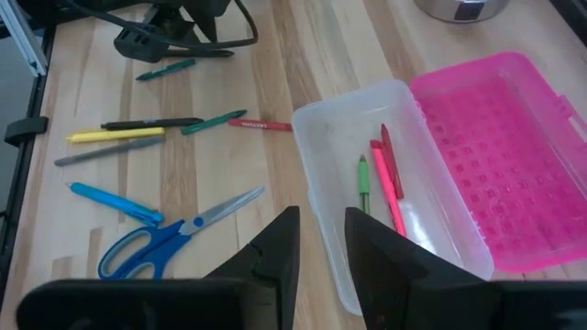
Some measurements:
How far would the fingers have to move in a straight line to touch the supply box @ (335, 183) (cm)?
approx. 22 cm

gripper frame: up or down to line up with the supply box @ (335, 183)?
down

